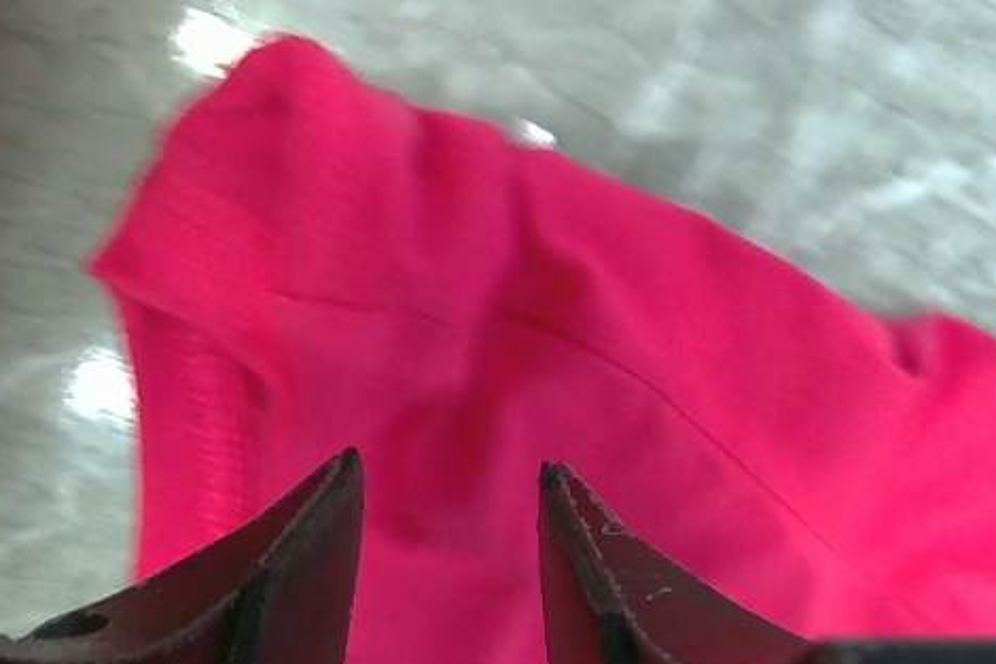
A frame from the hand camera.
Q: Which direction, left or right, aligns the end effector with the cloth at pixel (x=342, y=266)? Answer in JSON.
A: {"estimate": "left"}
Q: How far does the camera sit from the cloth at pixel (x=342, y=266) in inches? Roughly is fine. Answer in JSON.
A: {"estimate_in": 7}
